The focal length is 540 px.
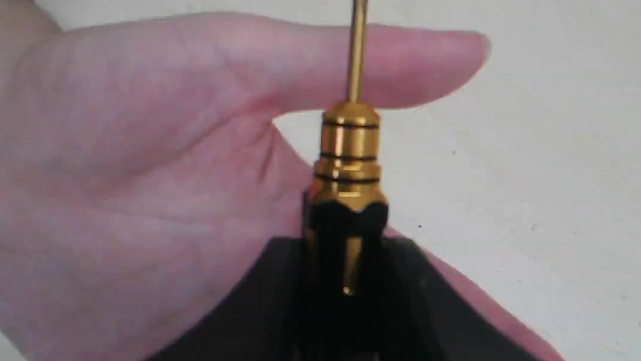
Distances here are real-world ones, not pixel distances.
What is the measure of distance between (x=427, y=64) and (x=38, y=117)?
8.5 cm

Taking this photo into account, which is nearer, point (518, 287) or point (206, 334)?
point (206, 334)

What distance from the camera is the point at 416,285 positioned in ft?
0.295

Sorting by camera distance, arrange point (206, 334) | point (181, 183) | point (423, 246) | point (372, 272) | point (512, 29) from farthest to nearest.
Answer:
1. point (512, 29)
2. point (423, 246)
3. point (181, 183)
4. point (372, 272)
5. point (206, 334)

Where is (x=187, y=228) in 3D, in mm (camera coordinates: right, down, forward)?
(-31, 11, 126)

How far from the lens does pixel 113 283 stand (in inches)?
4.98

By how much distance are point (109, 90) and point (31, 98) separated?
0.020m

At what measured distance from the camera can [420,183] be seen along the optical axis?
10.96 inches

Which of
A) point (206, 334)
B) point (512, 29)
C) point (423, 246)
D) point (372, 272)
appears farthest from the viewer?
point (512, 29)

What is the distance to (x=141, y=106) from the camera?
0.374 ft

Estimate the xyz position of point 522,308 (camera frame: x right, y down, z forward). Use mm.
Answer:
(102, 65, 273)

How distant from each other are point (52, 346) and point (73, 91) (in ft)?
0.201

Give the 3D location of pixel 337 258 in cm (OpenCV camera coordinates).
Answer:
(0.3, 1.5, 10.5)

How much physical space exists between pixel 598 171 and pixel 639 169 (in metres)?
0.027

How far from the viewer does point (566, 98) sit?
12.03 inches

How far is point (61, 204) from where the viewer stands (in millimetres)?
125

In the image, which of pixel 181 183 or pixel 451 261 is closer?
pixel 181 183

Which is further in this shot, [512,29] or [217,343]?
[512,29]

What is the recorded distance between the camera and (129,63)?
0.112 meters

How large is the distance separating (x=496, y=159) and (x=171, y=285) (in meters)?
0.211

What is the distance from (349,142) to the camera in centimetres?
10.3

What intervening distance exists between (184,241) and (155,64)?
0.041m

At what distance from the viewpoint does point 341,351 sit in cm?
10.6
